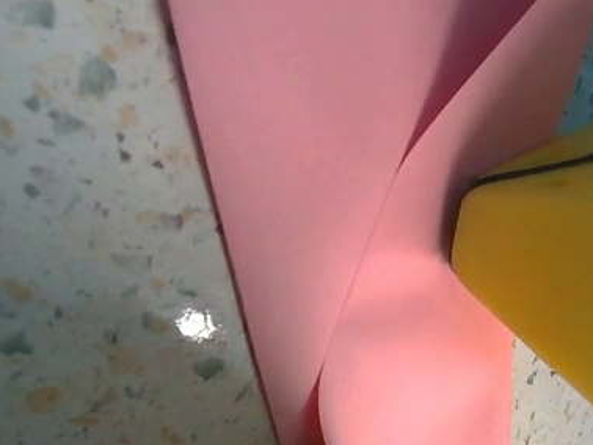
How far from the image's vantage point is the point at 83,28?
0.186ft

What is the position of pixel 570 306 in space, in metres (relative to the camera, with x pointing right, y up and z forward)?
(0.037, -0.011, 0.081)

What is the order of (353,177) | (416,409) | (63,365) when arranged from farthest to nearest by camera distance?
(416,409), (353,177), (63,365)

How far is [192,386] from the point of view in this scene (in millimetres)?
72

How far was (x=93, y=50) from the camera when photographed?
0.188 ft

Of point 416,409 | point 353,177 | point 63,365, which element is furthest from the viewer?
point 416,409

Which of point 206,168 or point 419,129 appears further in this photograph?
point 419,129

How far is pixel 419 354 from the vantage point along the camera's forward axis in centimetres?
10.0

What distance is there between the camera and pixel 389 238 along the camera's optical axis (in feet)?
0.293

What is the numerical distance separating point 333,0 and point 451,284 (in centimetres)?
5.0

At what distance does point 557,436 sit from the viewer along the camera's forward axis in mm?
157

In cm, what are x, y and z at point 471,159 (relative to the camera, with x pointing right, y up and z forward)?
(2.8, 1.0, 9.8)

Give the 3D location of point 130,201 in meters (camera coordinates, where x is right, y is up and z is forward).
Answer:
(-0.017, 0.002, 0.062)

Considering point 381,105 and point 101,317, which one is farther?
point 381,105

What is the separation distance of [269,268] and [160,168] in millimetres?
19

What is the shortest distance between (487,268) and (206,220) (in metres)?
0.046

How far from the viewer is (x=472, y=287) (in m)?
0.095

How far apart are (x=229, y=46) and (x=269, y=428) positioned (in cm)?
4.9

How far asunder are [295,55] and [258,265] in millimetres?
25

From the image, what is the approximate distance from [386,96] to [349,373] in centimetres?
4.0

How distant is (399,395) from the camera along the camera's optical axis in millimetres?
98

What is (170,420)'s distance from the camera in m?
0.071
